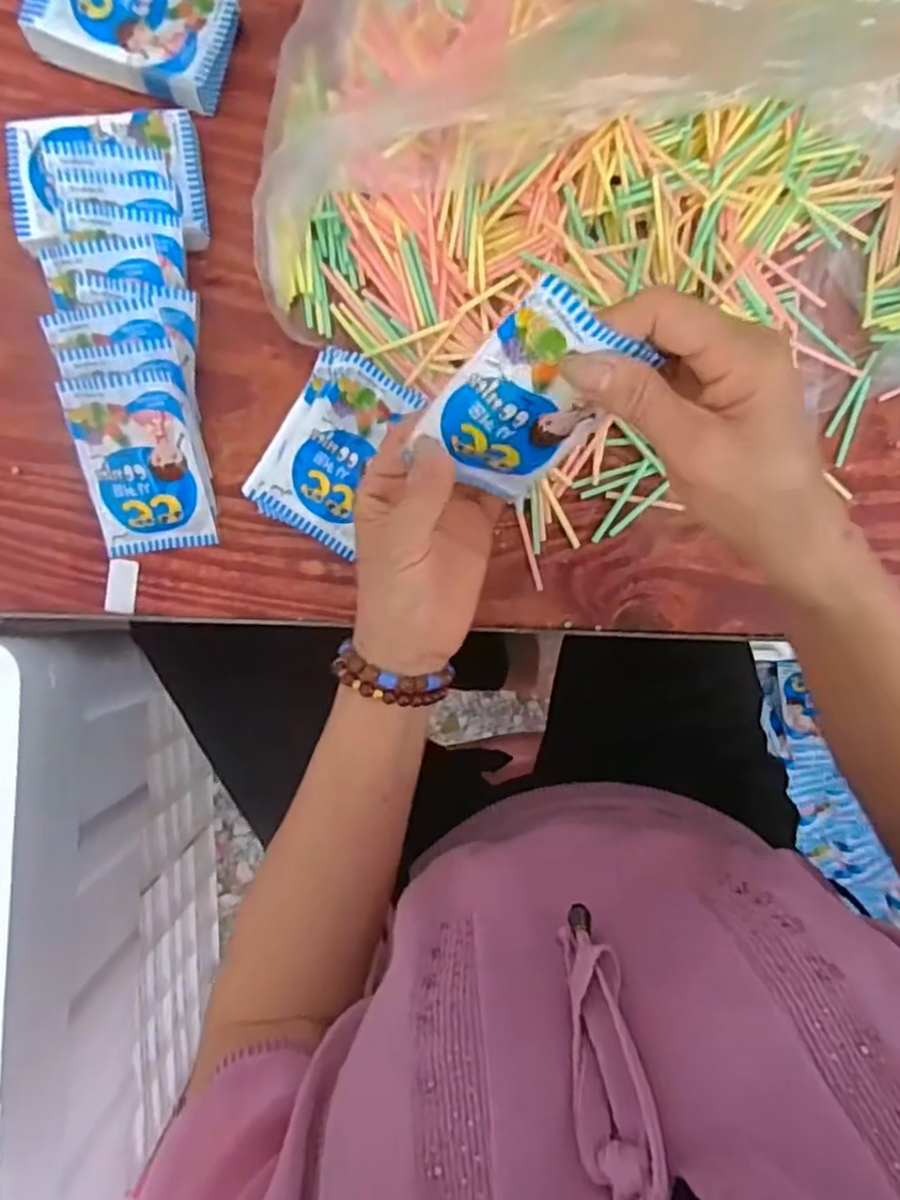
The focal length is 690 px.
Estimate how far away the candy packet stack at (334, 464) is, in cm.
42.1
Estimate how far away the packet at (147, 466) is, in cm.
40.7
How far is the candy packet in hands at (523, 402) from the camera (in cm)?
29.4
